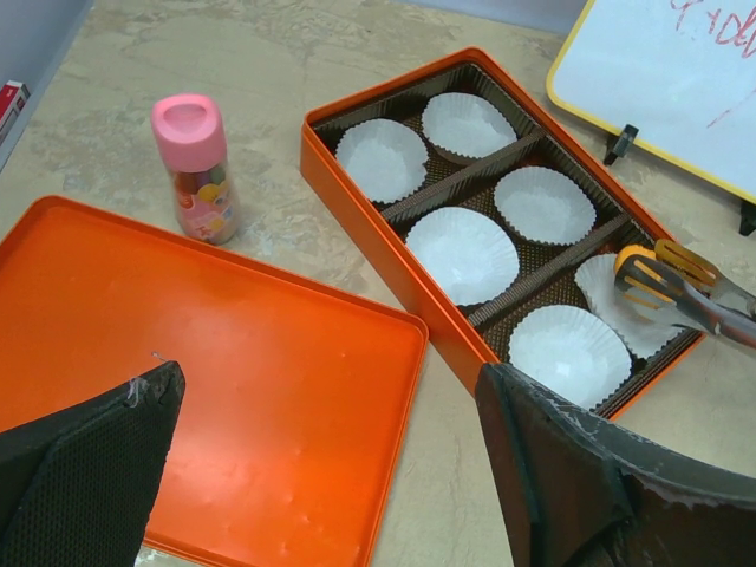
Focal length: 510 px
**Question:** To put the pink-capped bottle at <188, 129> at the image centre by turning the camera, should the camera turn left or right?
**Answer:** Left.

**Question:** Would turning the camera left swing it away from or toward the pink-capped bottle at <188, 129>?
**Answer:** Toward.

